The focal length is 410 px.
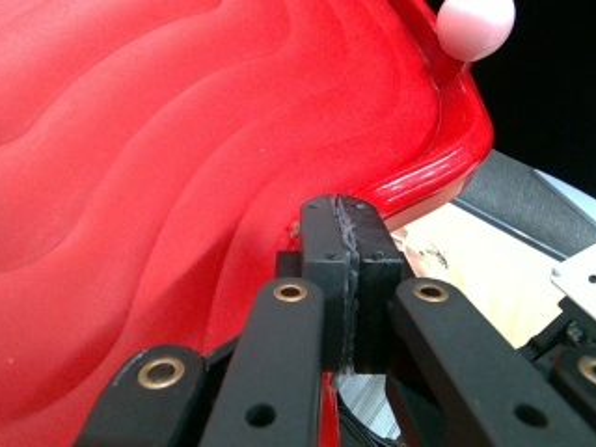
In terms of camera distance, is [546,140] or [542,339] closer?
[542,339]

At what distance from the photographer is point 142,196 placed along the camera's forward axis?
105 millimetres

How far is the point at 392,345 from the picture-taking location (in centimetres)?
8.2

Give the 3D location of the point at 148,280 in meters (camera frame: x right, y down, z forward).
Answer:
(-0.037, 0.014, 0.100)

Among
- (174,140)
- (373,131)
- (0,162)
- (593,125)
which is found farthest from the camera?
(593,125)

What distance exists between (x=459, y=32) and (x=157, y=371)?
0.172m

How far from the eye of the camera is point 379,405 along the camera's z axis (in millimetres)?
402

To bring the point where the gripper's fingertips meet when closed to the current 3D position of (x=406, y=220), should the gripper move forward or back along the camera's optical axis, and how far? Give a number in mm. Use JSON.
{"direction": "forward", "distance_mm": 36}

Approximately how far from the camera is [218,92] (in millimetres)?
126

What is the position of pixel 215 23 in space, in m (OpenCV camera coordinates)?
(-0.027, -0.065, 0.130)

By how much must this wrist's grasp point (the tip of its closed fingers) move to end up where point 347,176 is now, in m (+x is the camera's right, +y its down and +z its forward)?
(0.009, -0.024, 0.027)

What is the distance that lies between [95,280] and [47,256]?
0.012 m

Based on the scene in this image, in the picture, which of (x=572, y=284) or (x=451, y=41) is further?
(x=572, y=284)

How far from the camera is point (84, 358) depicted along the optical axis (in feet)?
0.298

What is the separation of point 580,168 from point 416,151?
84.0 centimetres

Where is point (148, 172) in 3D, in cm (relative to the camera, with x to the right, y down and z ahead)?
(-4.0, -1.4, 10.7)

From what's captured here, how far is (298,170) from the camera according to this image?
133mm

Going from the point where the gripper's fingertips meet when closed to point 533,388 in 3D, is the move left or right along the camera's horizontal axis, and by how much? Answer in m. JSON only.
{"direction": "right", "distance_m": 0.022}

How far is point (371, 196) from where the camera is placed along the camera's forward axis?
0.441 feet

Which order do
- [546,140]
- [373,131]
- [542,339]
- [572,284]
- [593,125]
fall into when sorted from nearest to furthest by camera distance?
[373,131] → [572,284] → [542,339] → [593,125] → [546,140]

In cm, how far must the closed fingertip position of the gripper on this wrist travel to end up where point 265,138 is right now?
4.3

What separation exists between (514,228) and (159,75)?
57.22 inches

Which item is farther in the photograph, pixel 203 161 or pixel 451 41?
pixel 451 41

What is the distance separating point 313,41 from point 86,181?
9.8 cm

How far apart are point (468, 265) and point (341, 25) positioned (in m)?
0.433

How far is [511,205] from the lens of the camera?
1.413 m

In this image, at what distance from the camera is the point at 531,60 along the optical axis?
2.430 feet
